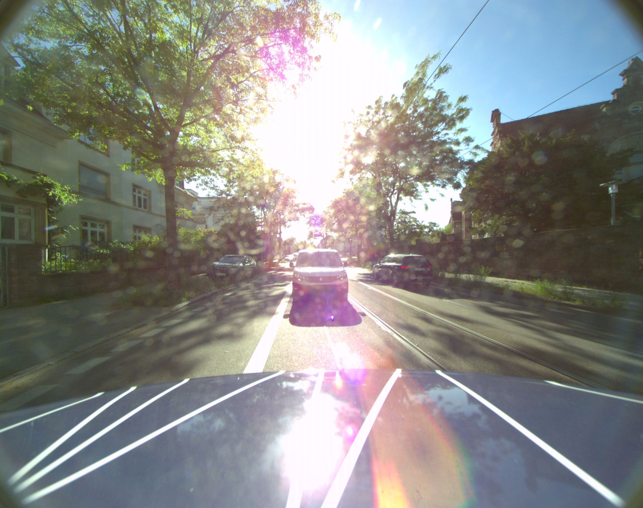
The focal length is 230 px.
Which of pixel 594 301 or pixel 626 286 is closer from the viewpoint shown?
pixel 594 301

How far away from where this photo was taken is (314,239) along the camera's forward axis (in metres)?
79.6

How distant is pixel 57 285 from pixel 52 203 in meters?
6.99

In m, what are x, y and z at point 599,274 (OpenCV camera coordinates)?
(9.98, 0.65, 8.14)

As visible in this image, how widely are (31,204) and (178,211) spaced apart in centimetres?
1416

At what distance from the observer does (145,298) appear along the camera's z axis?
24.2 feet

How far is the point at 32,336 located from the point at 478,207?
77.1 feet

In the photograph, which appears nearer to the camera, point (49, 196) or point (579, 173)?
point (49, 196)

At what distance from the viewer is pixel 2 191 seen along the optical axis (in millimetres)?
8868

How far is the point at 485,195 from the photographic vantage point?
16.9 m

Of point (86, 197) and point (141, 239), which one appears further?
point (141, 239)

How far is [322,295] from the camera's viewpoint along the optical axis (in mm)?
6404

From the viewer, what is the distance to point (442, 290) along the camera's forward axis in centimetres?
1039

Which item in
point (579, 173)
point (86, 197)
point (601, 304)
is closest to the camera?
point (601, 304)

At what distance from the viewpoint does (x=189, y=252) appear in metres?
16.5

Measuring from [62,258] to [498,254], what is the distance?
928 inches

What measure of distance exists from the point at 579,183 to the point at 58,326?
21.8m

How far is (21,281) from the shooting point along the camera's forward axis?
21.0ft

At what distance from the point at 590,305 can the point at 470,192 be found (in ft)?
42.7

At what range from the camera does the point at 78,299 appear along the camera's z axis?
7983 mm

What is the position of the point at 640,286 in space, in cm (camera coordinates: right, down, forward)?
(992, 95, 706)

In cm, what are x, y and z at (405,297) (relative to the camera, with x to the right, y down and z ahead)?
(320, 159, 873)

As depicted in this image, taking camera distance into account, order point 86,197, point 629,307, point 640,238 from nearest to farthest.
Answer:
1. point 629,307
2. point 640,238
3. point 86,197
